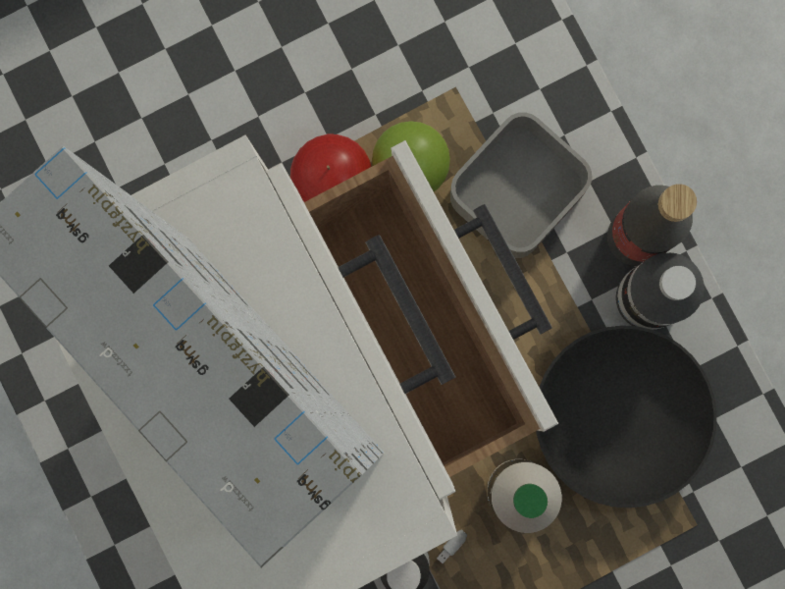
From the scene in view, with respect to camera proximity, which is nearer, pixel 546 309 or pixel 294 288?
pixel 294 288

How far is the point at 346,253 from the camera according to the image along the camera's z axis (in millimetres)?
1091

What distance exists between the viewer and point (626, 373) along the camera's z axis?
4.426ft

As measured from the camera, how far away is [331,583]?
2.670ft

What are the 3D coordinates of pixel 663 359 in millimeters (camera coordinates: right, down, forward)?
(270, 65, 1334)

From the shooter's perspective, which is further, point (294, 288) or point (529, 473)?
point (529, 473)

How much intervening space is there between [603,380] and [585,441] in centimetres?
6.4

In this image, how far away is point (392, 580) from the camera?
1202 millimetres

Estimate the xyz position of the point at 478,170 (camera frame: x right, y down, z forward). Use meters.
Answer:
(0.088, -0.127, 1.373)

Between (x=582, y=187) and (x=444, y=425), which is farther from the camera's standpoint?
(x=582, y=187)

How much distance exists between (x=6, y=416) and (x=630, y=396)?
1.264 meters

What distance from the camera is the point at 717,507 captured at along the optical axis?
1342 mm

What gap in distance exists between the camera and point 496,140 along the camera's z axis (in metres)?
1.352

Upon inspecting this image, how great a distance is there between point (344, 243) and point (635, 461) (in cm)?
43.0

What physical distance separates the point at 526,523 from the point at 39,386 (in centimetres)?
51.8

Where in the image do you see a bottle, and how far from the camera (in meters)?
(660, 292), 1.218 meters

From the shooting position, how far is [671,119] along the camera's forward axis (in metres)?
2.259

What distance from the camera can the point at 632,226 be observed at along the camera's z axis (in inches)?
48.21
